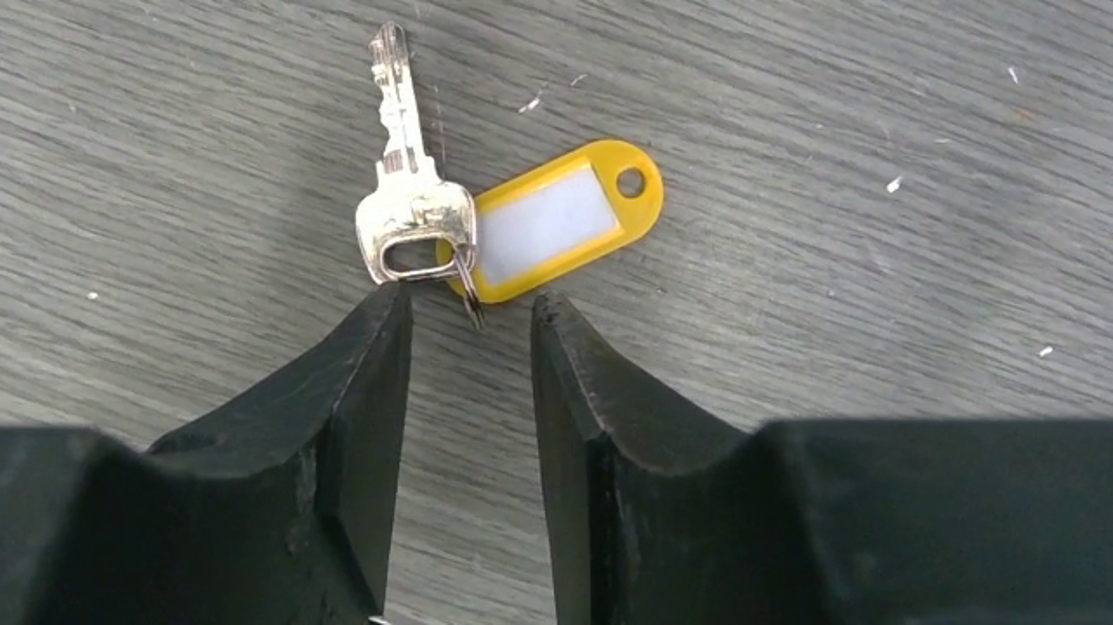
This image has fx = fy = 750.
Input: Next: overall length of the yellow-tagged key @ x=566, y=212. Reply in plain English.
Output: Measured end to end, the yellow-tagged key @ x=566, y=212 is approximately 1.6 inches.
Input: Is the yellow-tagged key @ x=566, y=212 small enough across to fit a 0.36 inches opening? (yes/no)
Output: No.
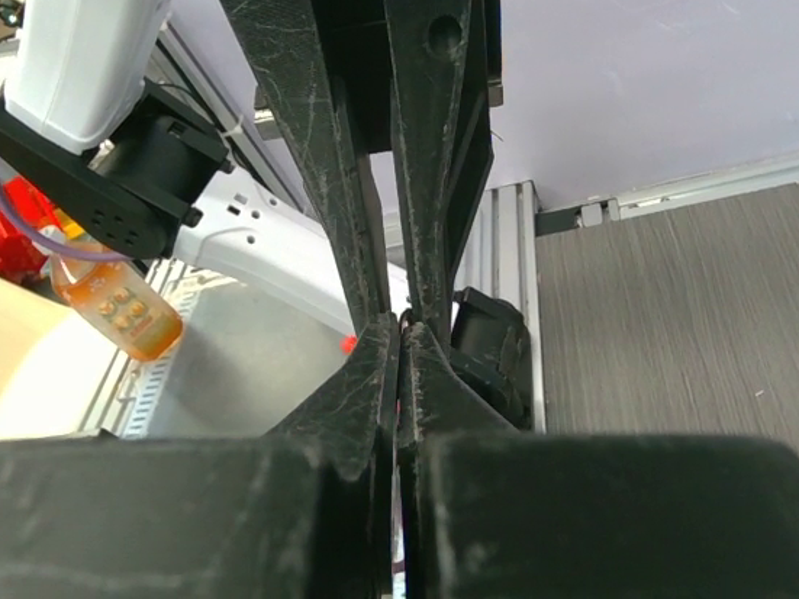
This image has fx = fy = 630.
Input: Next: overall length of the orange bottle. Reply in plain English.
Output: Measured end to end, the orange bottle is approximately 6.4 inches.
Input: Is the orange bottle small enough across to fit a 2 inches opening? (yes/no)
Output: No.
